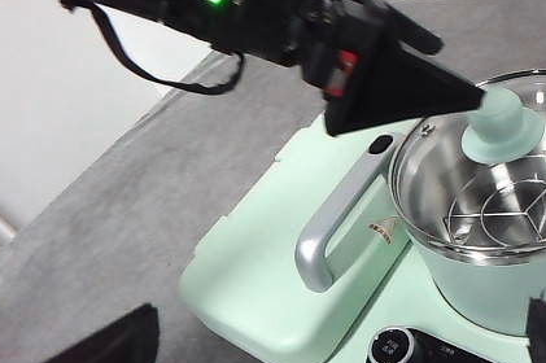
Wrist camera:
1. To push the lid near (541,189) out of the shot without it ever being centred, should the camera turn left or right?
left
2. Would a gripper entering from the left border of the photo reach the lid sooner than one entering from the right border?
no
